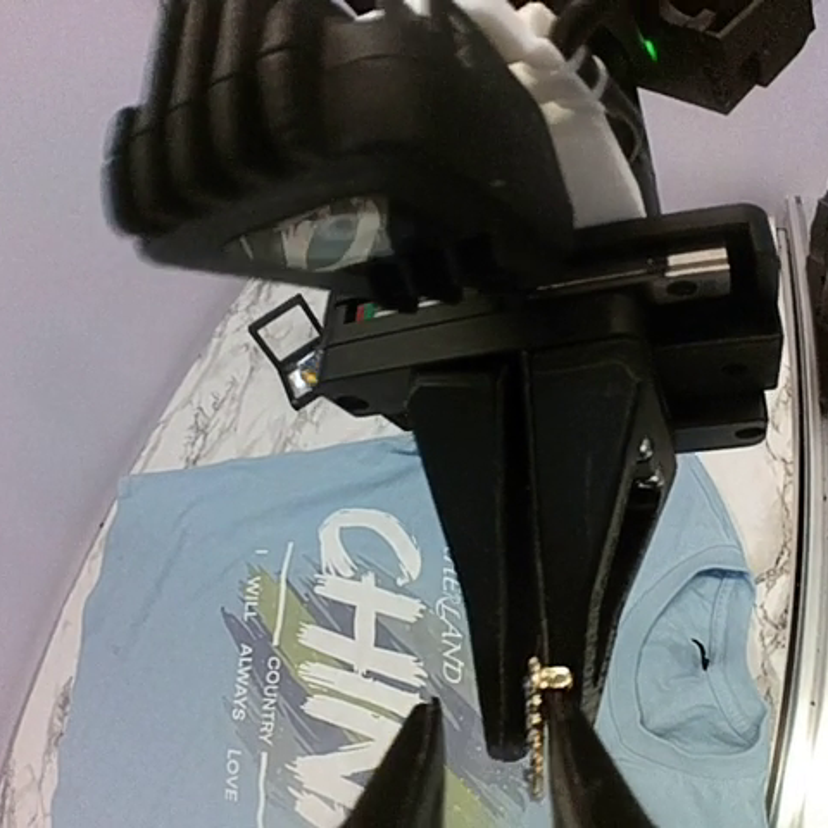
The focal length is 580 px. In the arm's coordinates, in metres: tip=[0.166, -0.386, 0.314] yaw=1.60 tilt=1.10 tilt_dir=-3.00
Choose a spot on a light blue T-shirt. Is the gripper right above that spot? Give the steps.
Light blue T-shirt: at (276, 613)
Spot straight below the gripper: (507, 733)
Gap right in the image ~ -0.262 m
Gap up in the image ~ 0.138 m
Image right, in the arm's axes = (cos(yaw), sin(yaw)) = (cos(1.60), sin(1.60)) = (-0.029, 1.000)
Image up, in the arm's axes = (-sin(yaw), cos(yaw)) = (-1.000, -0.029)
Move = gap right * image right + gap up * image up = -0.262 * (-0.029, 1.000) + 0.138 * (-1.000, -0.029) = (-0.130, -0.266) m
New position = tip + move = (0.166, -0.386) + (-0.130, -0.266) = (0.036, -0.652) m
Distance to move = sqrt((-0.130)**2 + (-0.266)**2) = 0.296 m
Lined up (within 0.02 m)? 0.296 >= 0.02, so no
